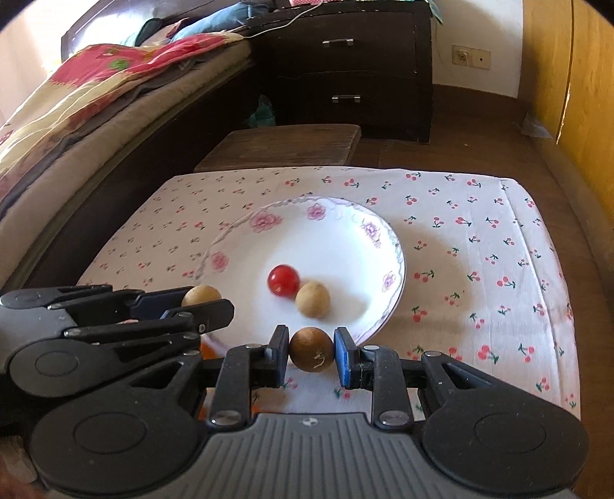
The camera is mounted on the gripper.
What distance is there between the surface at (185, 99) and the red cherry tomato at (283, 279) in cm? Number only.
56.0
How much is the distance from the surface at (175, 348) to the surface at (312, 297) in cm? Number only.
12.6
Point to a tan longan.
(313, 298)
